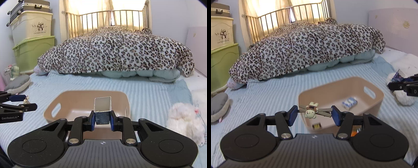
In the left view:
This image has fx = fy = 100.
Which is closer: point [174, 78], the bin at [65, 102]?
the bin at [65, 102]
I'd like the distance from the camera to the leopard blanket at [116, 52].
66.4 centimetres
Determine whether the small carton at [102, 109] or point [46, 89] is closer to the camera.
the small carton at [102, 109]
